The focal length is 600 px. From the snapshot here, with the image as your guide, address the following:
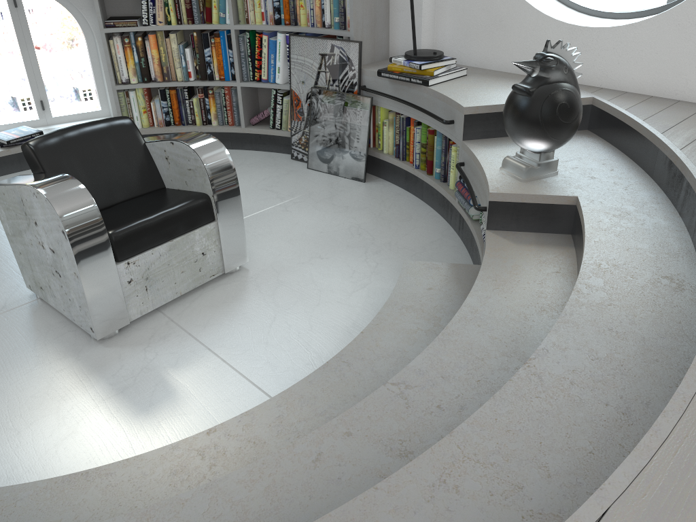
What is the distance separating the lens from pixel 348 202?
3685 mm

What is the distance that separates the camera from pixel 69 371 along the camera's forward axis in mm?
2345

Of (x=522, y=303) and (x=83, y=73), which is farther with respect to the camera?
(x=83, y=73)

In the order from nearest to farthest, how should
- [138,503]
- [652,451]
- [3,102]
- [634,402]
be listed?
1. [652,451]
2. [634,402]
3. [138,503]
4. [3,102]

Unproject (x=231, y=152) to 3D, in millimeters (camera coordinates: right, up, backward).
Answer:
(-878, 680, -4538)

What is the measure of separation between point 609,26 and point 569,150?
2.49 feet

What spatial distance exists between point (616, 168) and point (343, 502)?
6.52 ft

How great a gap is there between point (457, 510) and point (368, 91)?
297 centimetres

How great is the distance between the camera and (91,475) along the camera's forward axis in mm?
1680

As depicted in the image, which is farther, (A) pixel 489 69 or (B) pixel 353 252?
(A) pixel 489 69

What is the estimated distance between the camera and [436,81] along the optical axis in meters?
3.39

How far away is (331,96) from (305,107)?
272mm

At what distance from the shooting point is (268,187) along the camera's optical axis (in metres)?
3.92

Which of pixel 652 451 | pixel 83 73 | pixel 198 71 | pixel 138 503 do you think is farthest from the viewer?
pixel 83 73

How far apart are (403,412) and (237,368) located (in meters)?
0.92

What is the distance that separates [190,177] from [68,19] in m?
28.8

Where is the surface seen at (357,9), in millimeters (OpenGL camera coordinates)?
(56, 1433, -3703)

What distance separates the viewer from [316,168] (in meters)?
4.15

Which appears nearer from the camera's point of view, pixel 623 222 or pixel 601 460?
pixel 601 460

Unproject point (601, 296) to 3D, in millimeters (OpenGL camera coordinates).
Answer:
(752, -157, -1786)

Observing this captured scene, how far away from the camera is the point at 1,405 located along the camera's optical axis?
219 cm

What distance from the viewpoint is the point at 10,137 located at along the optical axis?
4231mm

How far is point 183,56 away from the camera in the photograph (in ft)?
14.1
